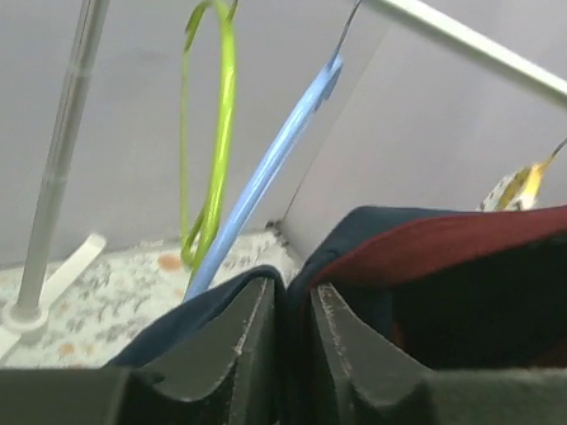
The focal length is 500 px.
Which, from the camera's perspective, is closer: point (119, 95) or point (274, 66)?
point (119, 95)

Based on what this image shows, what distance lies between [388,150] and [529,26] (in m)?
0.289

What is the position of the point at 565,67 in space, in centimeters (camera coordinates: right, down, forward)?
(37.5, -19.3, 65.3)

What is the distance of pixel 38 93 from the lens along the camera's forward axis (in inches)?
23.58

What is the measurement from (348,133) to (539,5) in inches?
14.87

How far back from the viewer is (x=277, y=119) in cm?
87.9

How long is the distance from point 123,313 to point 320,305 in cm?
68.2

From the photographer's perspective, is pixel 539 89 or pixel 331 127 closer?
pixel 539 89

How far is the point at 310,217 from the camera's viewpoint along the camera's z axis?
1.032m

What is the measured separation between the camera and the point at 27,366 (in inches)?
24.36

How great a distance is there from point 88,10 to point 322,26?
0.447 meters

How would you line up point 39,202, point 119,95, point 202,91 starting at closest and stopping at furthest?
point 39,202, point 119,95, point 202,91

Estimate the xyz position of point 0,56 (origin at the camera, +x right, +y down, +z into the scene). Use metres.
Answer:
(-0.308, -0.170, 0.549)

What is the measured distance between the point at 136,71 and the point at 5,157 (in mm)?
196

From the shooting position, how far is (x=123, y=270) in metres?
0.801

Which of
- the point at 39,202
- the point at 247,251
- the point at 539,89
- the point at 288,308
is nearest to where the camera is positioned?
the point at 288,308

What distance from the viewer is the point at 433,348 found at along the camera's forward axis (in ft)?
0.648

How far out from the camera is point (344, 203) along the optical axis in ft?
3.147

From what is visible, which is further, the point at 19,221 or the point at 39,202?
the point at 19,221

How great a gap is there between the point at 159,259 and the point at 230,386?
0.809 meters

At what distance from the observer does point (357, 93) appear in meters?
0.920

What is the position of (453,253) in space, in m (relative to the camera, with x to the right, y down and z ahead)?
(0.053, 0.013, 0.154)

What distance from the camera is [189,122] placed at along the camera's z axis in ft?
2.512
